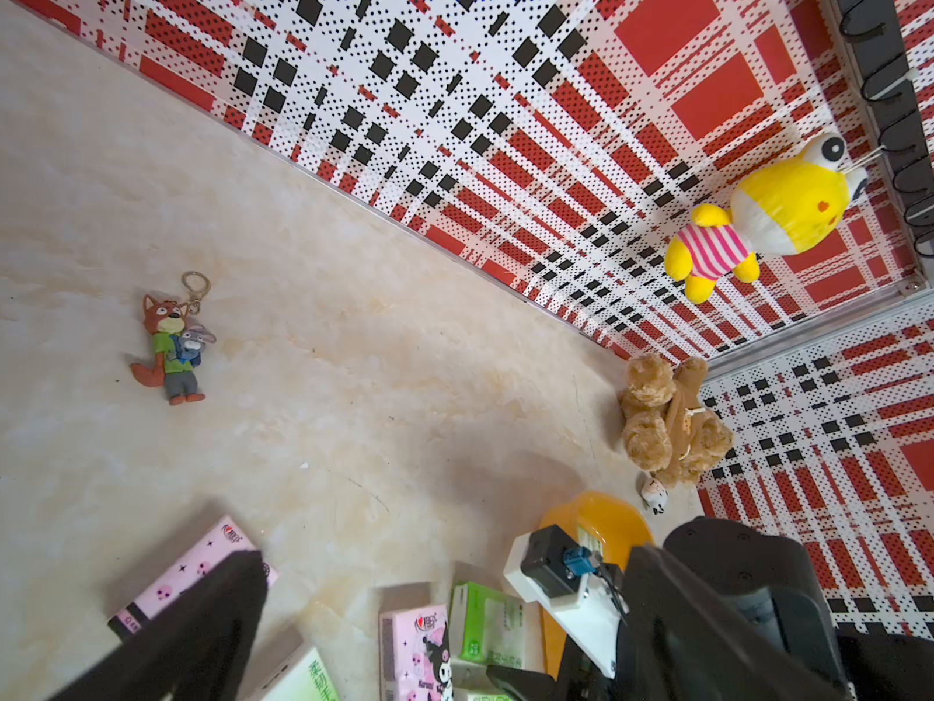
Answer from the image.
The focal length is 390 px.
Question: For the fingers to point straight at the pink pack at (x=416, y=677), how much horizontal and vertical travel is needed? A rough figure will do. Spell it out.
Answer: left two centimetres / down twenty-five centimetres

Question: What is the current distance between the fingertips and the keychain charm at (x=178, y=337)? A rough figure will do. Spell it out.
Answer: twenty-eight centimetres

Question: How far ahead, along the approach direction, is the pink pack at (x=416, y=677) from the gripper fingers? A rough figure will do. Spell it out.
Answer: ten centimetres

